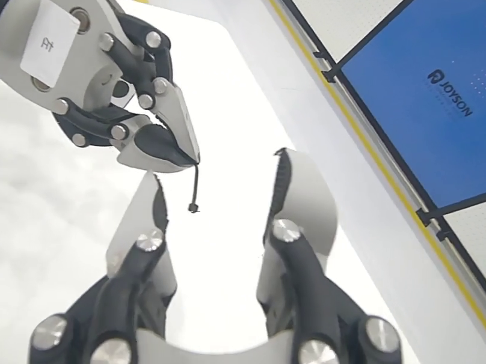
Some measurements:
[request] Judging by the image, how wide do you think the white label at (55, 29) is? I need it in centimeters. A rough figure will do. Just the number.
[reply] 2
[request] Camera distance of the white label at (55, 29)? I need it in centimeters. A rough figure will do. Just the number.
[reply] 14
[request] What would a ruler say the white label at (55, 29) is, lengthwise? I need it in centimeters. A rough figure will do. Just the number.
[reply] 4
